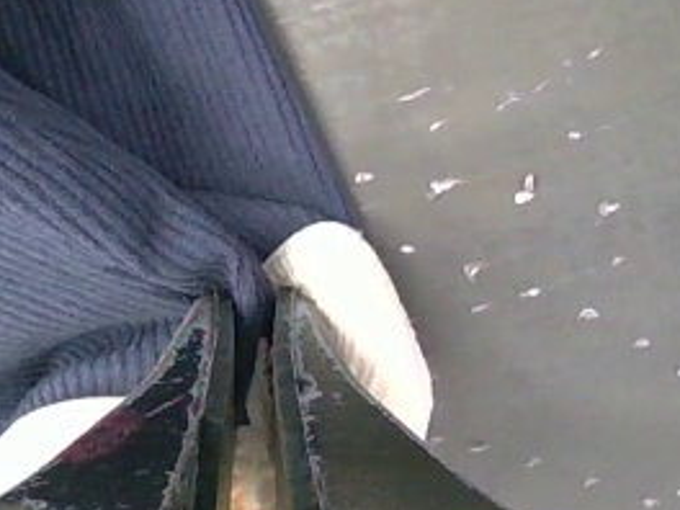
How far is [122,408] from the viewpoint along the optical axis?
0.099m

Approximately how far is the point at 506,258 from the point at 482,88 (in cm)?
2.6

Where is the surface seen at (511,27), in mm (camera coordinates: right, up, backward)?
(24, 32, -140)

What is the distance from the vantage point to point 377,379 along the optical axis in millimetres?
149

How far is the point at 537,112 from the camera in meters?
0.144

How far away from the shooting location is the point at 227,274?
0.472ft

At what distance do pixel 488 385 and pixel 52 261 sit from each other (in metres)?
0.068

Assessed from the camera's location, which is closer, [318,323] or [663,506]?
[318,323]

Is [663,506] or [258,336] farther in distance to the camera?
[663,506]

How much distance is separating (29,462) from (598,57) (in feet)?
0.327

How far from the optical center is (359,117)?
0.486 feet

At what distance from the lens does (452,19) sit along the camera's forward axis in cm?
14.1

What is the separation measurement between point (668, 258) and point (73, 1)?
0.309 feet

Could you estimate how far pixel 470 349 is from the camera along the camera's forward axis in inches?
6.19

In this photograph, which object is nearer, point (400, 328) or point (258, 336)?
point (258, 336)

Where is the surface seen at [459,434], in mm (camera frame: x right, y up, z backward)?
(19, -28, -162)

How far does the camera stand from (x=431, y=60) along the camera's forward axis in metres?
0.144

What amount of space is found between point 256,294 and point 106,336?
1.02 inches

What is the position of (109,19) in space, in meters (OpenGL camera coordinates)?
(-0.034, 0.035, -0.146)

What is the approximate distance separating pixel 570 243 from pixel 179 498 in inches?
3.40

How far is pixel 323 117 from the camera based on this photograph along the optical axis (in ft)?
0.489
